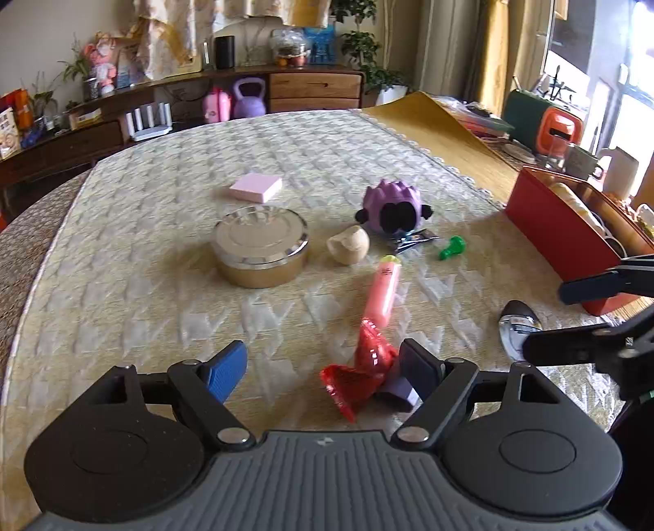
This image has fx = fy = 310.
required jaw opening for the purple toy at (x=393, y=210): 5.2 cm
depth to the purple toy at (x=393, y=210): 24.1 cm
